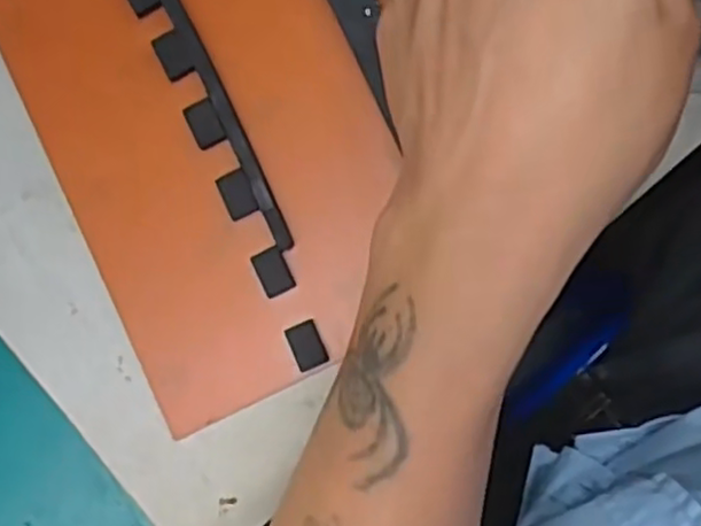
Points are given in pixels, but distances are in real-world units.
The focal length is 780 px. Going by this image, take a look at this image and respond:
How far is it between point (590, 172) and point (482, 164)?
2.6 centimetres

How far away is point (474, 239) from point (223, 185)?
0.348 ft

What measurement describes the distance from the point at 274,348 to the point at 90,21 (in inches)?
5.22

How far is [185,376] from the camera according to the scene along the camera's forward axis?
26.5 cm

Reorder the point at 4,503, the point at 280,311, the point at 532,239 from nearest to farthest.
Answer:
1. the point at 532,239
2. the point at 280,311
3. the point at 4,503

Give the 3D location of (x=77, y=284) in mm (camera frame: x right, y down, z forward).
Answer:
(-96, 7, 276)

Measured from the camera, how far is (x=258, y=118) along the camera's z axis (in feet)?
0.878

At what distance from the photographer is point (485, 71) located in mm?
193

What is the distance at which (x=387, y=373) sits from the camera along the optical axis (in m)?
0.200

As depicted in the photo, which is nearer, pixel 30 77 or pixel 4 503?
pixel 30 77

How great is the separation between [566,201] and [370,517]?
97 mm

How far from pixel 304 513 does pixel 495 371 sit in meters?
0.071

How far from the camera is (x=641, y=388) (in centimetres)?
46.3

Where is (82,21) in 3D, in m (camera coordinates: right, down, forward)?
(-0.095, -0.085, 0.276)

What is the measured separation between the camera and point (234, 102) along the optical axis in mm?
268

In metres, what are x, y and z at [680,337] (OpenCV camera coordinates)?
(0.197, 0.044, 0.463)

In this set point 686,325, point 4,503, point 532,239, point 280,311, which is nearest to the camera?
point 532,239

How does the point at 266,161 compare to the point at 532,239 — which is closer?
the point at 532,239

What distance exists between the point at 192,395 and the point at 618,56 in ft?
0.557

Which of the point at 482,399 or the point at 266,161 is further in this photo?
the point at 266,161

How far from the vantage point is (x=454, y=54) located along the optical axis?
202 mm

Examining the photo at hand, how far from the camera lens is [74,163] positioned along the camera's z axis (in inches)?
10.77

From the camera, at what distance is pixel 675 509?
11.60 inches
